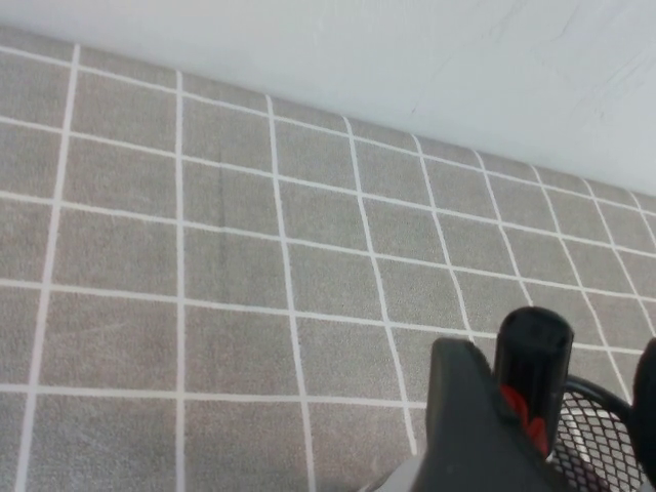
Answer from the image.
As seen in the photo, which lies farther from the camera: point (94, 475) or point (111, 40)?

point (111, 40)

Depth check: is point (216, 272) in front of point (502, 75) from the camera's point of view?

yes

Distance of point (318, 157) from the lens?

roughly 13.2 inches

